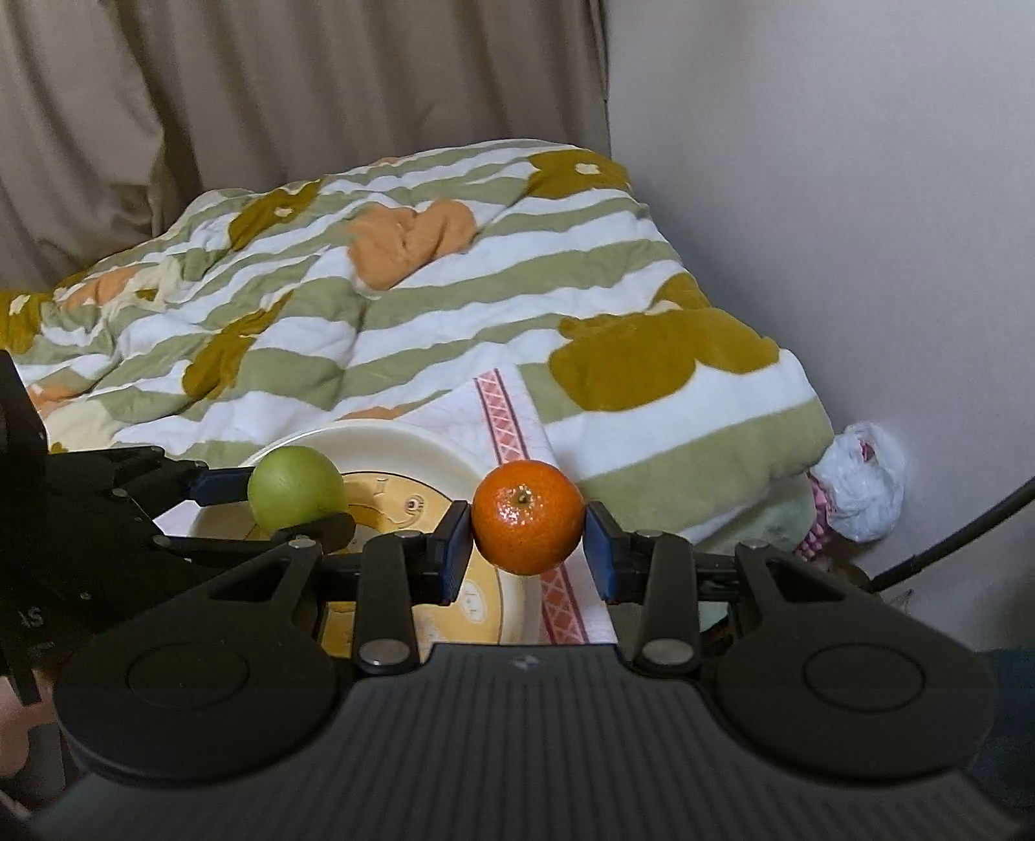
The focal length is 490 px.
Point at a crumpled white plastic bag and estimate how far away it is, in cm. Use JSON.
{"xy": [864, 482], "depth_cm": 51.3}
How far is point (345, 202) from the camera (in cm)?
87.2
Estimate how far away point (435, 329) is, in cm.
64.6
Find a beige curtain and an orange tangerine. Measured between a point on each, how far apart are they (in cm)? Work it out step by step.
Beige curtain: pixel (292, 98), depth ≈ 95.2 cm
Orange tangerine: pixel (528, 526), depth ≈ 12.7 cm
Gap in the image plane ≈ 99.4 cm
Depth gap = 95.2 - 12.7 = 82.5 cm
Straight-line distance = √(gap in the image plane² + depth gap²) = √(99.4² + 82.5²) = 129.2 cm
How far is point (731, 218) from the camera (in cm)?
75.6
